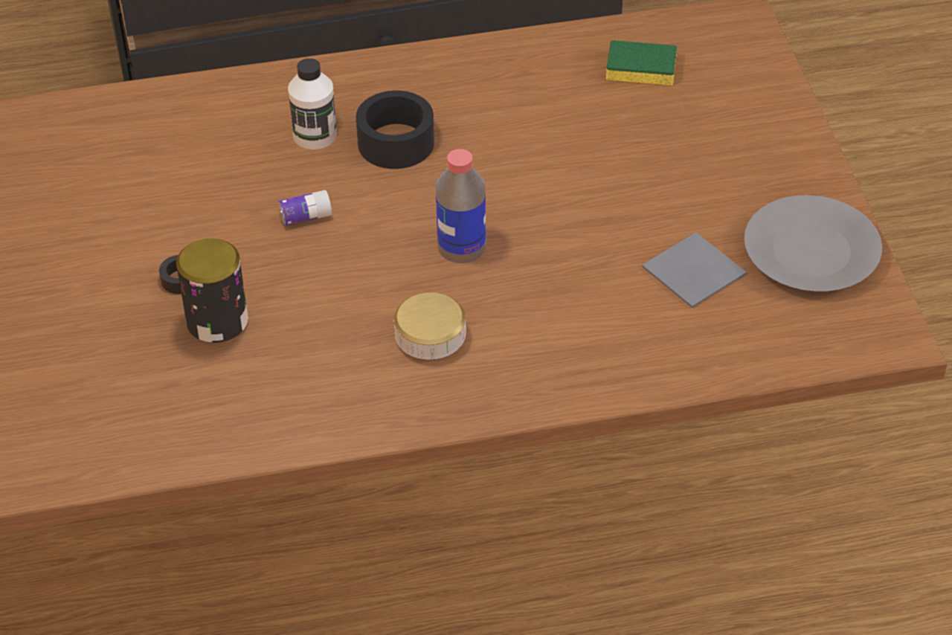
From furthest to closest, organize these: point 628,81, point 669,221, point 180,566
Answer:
point 180,566 > point 628,81 > point 669,221

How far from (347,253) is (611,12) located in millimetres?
1096

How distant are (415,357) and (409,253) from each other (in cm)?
17.9

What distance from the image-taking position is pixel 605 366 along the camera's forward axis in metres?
2.33

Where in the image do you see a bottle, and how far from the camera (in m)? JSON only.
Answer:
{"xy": [460, 210], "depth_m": 2.384}

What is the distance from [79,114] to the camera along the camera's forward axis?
8.692ft

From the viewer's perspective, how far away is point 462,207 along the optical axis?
93.74 inches

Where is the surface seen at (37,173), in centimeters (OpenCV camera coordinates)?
(-57.0, -18.7, 257.0)

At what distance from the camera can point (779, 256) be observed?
2447mm

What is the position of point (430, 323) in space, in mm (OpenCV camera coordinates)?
(-54, 7, 2332)

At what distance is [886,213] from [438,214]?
4.065ft

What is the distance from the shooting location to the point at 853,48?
3.70 meters

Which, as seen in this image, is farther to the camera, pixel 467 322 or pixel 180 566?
pixel 180 566

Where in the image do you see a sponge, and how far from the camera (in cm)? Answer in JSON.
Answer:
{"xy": [641, 62], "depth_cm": 267.4}

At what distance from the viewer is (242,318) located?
235.6 centimetres

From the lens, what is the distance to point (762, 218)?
97.57 inches

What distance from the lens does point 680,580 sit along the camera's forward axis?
2875 millimetres

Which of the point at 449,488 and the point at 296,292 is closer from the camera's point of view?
the point at 296,292

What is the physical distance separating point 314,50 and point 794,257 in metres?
1.13
